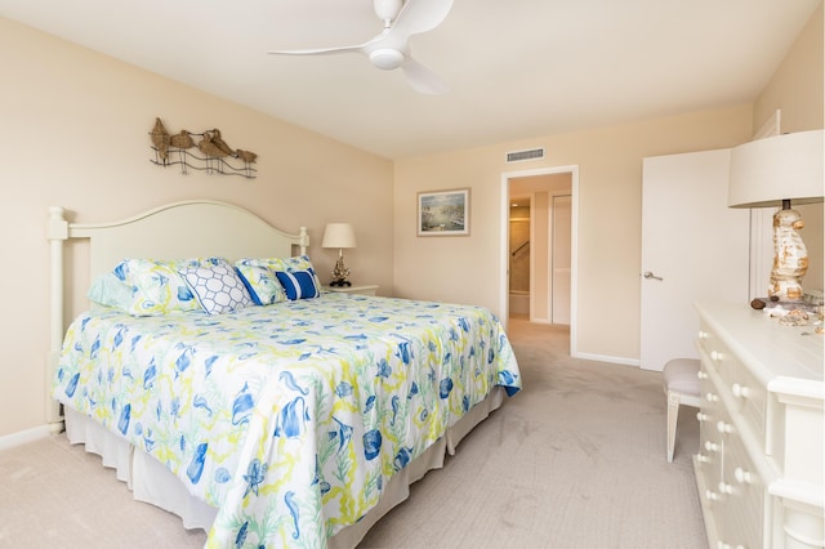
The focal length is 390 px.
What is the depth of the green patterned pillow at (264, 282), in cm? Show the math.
Edge pixels: (235, 265), (286, 299)
True size ≈ 43.1 cm
Size in pixels = √((286 - 235)² + (299 - 265)²) = 61 px
Depth = focal length · true size / size in pixels = 390 · 43.1 / 61 = 275.6 cm
